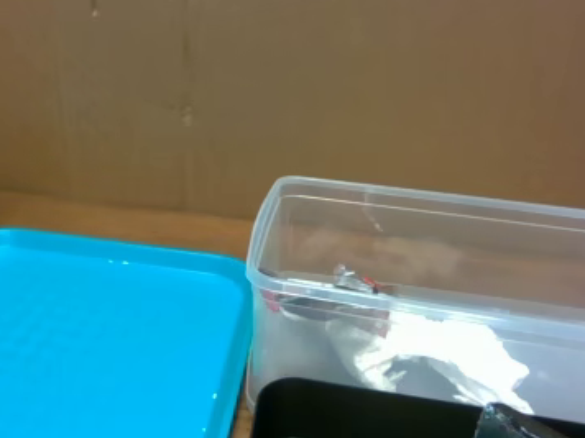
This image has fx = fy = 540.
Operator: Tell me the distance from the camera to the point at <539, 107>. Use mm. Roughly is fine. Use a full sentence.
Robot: The point at <539, 107> has a depth from the camera of 566 millimeters.
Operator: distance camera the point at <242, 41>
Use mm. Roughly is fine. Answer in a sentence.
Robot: The camera's distance to the point at <242, 41> comes out to 556 millimeters.
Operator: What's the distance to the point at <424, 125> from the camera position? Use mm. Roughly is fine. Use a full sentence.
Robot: Measured from the camera, the point at <424, 125> is 581 millimeters away.
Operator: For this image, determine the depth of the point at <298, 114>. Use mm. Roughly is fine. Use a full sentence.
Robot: From the viewpoint of this photo, the point at <298, 114> is 584 millimeters away.
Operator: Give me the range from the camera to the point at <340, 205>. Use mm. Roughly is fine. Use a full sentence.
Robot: From the lens, the point at <340, 205> is about 474 millimeters away.
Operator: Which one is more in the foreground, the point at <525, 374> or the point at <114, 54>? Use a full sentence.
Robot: Of the point at <525, 374> and the point at <114, 54>, the camera is closer to the point at <525, 374>.
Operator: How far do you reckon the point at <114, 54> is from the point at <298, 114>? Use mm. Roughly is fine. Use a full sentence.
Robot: The straight-line distance between the point at <114, 54> and the point at <298, 114> is 212 millimeters.
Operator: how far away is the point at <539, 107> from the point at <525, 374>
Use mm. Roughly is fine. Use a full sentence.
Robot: The real-world distance between the point at <525, 374> and the point at <539, 107> is approximately 338 millimeters.
